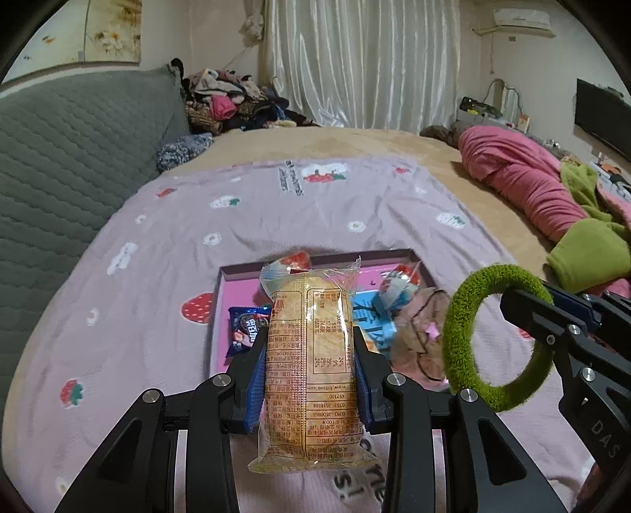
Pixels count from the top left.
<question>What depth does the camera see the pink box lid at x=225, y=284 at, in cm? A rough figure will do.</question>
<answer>roughly 35 centimeters</answer>
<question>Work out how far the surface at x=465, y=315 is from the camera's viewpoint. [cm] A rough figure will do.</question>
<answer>roughly 10 centimeters</answer>
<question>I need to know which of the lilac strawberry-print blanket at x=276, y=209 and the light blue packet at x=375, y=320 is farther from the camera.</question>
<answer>the lilac strawberry-print blanket</answer>
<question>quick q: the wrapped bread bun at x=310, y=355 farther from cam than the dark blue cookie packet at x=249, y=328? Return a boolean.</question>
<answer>false</answer>
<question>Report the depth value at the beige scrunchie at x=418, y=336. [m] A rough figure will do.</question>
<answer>roughly 0.24 meters</answer>
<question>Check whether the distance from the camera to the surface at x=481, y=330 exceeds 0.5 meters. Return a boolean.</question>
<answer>false</answer>
